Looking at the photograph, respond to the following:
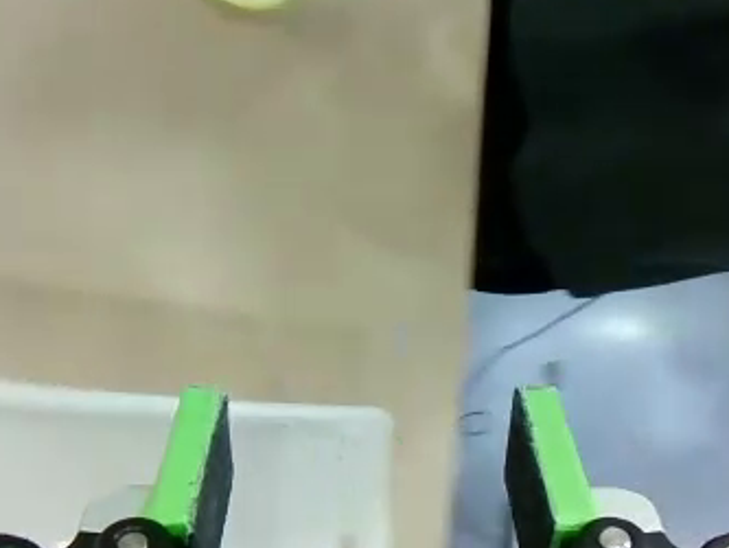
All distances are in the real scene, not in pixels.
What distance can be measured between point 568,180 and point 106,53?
14.77 inches

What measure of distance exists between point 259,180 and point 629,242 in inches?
12.16

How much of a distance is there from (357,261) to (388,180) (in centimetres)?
6.6

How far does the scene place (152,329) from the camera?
0.448 metres

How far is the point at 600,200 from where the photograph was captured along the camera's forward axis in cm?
61.4

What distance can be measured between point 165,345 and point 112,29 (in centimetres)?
18.9

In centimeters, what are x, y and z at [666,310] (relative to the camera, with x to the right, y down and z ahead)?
(98.5, 12.5, 246.1)

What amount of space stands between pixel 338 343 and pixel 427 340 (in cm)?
8.5

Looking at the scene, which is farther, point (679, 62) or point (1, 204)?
point (679, 62)

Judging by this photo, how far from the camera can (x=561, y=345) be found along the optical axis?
2085 mm

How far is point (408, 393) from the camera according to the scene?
0.574 m

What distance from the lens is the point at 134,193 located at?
44.3 centimetres

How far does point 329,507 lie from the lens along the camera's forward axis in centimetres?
52.4

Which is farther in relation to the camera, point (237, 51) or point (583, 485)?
point (237, 51)

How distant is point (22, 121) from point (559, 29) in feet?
1.426

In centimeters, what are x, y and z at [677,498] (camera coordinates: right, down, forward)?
(106.9, 77.4, 249.9)

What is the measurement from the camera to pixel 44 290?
408 mm

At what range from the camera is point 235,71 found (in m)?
0.489

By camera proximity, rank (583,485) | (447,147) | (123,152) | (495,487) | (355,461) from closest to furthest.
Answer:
(583,485) < (123,152) < (355,461) < (447,147) < (495,487)

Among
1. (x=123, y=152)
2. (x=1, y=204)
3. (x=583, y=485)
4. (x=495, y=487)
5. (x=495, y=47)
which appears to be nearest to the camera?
(x=583, y=485)

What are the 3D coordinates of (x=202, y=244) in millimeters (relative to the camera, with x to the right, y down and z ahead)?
(-98, -17, 471)

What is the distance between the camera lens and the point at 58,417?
409 mm

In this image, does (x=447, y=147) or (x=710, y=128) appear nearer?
(x=710, y=128)
